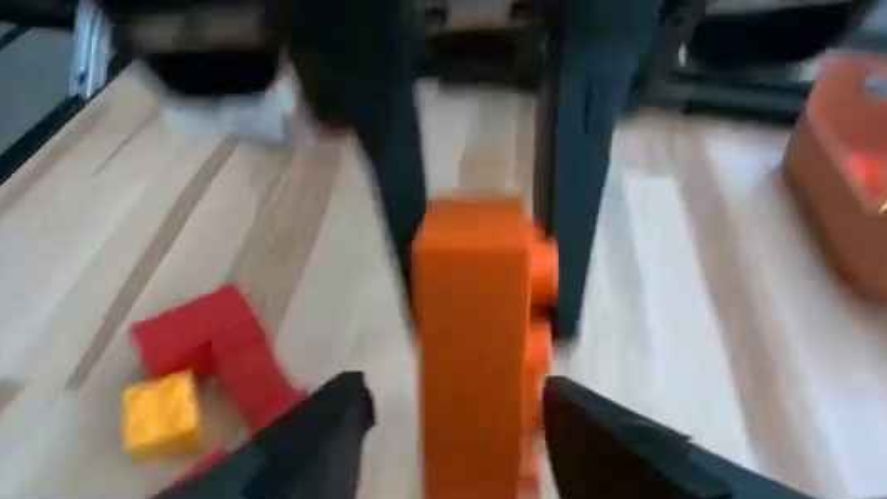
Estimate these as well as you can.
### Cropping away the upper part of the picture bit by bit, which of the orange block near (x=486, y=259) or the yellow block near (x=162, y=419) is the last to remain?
the yellow block

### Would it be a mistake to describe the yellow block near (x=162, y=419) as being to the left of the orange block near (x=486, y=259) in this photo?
no

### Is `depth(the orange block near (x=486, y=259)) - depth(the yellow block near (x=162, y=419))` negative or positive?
negative

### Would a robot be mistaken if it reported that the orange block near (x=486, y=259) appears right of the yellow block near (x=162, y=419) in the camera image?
no

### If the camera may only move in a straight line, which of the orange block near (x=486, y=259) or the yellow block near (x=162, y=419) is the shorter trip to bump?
the orange block

